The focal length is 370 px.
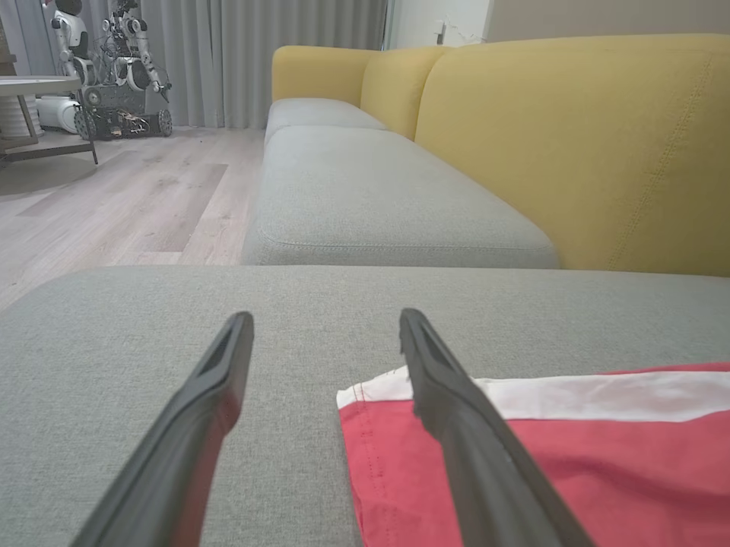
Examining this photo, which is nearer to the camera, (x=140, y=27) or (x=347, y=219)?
(x=347, y=219)

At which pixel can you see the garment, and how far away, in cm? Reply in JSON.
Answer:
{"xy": [598, 448], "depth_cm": 21.2}

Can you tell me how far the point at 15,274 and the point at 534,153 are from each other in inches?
55.73

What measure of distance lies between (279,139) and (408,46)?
1843 millimetres

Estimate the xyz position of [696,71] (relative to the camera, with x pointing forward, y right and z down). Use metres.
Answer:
(0.555, 0.464, -0.284)

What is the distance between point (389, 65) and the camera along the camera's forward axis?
1932mm

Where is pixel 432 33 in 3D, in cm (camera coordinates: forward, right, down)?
(224.1, 38.6, -139.6)

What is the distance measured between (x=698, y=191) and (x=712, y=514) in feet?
1.870

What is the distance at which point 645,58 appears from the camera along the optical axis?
2.046 ft

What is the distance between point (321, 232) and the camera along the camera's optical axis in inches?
23.78

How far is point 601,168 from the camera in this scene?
66.5 cm

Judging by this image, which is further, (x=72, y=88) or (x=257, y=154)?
(x=257, y=154)

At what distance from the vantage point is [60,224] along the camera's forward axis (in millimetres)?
1274

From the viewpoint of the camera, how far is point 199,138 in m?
2.865

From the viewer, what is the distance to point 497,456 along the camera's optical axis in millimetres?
63

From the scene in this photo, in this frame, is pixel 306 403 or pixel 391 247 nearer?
pixel 306 403

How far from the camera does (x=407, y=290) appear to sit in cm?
40.3

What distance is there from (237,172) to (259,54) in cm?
173.0
